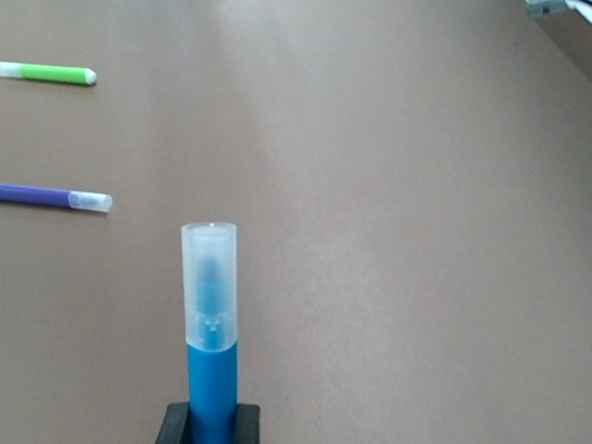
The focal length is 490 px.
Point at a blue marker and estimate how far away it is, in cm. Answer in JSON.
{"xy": [208, 244], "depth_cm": 13.0}
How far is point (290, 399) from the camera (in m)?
0.312
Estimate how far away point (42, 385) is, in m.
0.344
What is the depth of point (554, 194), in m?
0.364
